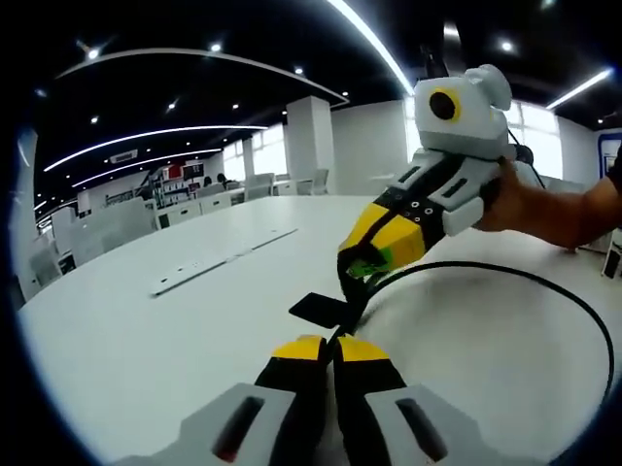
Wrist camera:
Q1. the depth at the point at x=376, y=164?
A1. I'd say 467 centimeters.

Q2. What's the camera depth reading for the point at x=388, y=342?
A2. Its depth is about 12 centimeters.

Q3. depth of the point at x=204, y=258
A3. It's 30 centimeters away.

